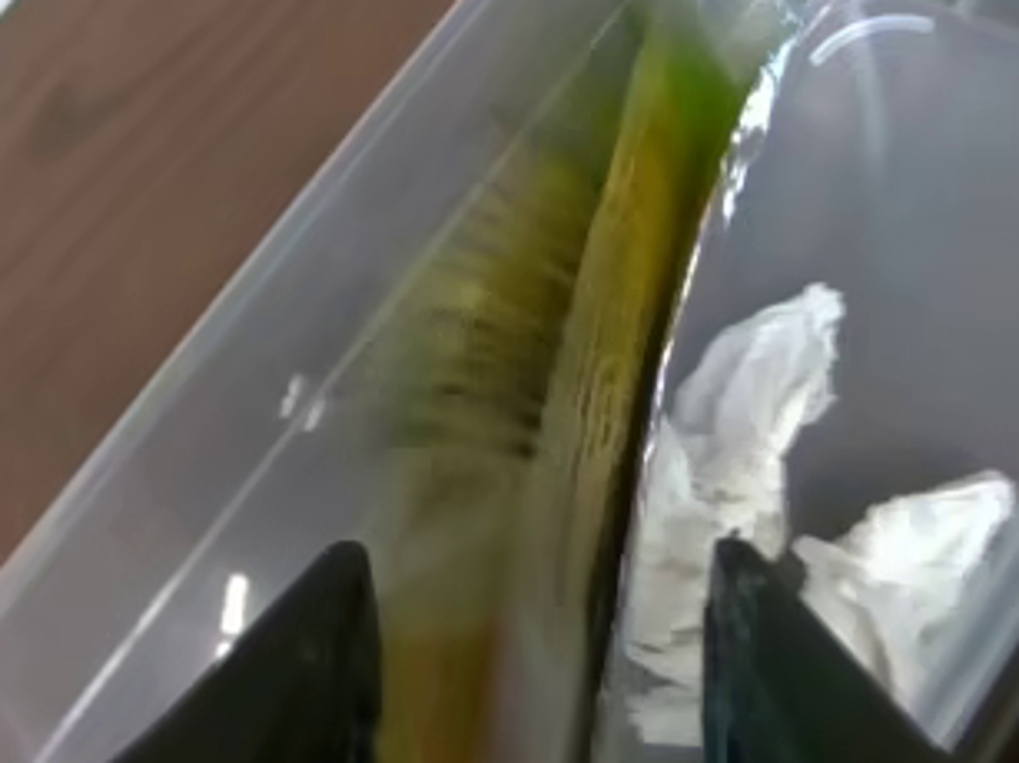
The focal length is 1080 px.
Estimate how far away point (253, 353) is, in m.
0.208
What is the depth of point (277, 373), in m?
0.216
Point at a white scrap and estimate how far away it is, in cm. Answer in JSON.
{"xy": [755, 396], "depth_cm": 23.9}
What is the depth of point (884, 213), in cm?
26.0
